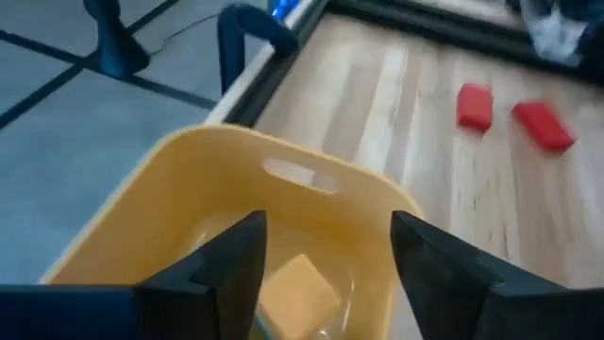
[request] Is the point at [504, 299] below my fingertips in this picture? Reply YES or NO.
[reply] YES.
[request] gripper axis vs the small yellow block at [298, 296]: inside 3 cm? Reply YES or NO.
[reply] NO.
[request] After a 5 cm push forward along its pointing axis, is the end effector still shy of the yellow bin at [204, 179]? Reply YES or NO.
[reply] YES.
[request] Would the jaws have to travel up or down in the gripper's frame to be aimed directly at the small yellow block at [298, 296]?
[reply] Down.
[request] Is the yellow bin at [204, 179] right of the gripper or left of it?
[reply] Left.
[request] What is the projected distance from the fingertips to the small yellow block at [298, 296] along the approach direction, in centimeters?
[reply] Approx. 2.8 cm.
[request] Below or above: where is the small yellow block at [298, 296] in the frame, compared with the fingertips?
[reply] Below.
